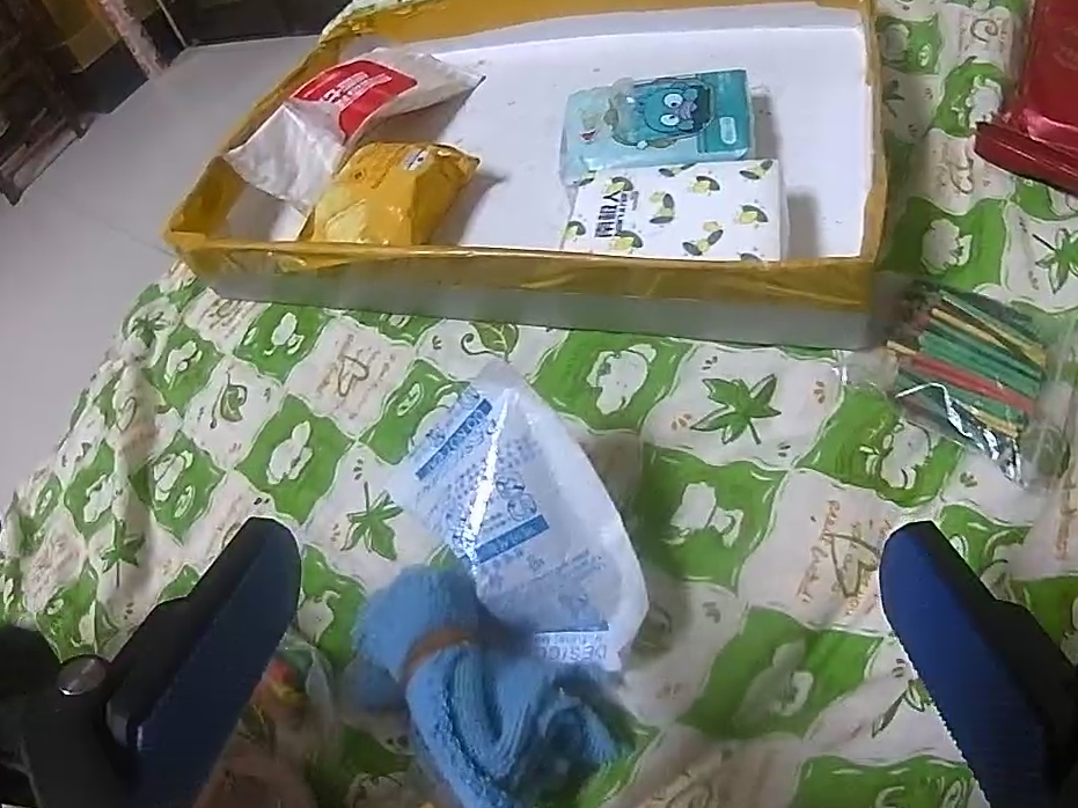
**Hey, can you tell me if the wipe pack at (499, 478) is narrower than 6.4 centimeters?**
Yes

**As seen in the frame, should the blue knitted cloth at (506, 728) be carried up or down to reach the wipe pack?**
Up

